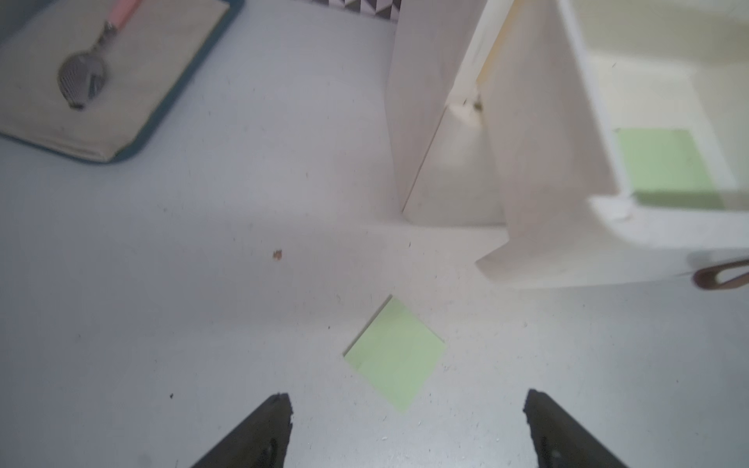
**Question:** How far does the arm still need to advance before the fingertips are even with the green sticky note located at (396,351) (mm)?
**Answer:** 138 mm.

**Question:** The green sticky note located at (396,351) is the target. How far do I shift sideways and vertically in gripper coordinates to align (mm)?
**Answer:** Right: 5 mm; down: 131 mm.

